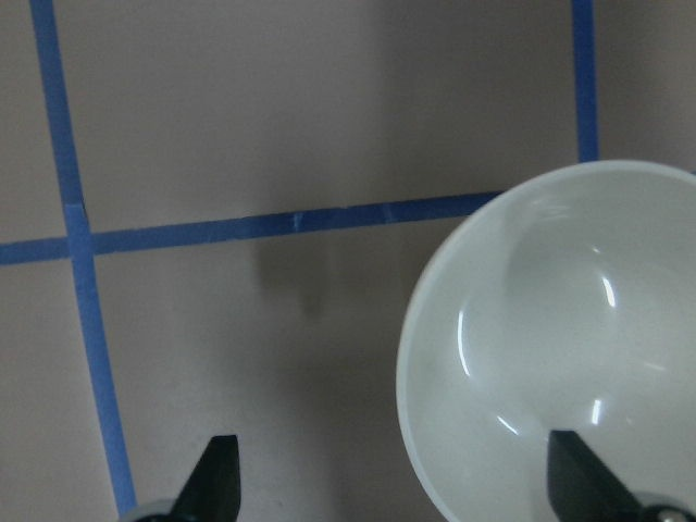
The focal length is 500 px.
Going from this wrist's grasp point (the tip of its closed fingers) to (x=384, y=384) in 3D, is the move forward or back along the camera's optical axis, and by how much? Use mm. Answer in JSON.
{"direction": "forward", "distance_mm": 65}

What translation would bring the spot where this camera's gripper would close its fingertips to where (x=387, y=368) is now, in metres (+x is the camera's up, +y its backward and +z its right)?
(0.010, -0.064, 0.004)

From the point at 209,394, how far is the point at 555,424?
15.6 centimetres

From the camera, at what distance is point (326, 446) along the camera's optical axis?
22.8 cm

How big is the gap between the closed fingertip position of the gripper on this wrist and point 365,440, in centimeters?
7.3

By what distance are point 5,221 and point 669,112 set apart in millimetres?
284

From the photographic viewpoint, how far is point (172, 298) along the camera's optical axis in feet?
0.701

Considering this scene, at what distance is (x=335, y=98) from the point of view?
8.18 inches

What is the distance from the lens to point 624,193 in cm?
19.4

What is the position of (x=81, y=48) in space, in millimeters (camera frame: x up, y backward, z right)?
(85, -200, -108)

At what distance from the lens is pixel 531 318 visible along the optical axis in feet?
0.732

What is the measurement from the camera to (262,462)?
0.227 metres

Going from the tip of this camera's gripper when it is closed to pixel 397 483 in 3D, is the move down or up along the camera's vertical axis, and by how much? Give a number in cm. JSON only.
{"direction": "down", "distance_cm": 4.5}

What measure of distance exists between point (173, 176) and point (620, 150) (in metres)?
0.191

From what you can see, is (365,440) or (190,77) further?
(365,440)

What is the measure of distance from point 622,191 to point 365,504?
17.5cm

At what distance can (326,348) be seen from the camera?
0.726 ft

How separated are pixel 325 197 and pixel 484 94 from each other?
0.079 meters

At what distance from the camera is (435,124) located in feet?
0.693

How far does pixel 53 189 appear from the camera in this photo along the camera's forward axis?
0.207 meters

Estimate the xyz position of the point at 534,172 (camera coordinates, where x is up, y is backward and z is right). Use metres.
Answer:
(0.038, -0.216, 0.078)

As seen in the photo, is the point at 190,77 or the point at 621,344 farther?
the point at 621,344

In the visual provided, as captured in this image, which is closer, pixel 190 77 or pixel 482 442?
pixel 190 77

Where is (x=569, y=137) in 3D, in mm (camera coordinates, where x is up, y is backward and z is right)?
(52, -215, 93)

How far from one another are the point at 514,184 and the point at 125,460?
210 millimetres
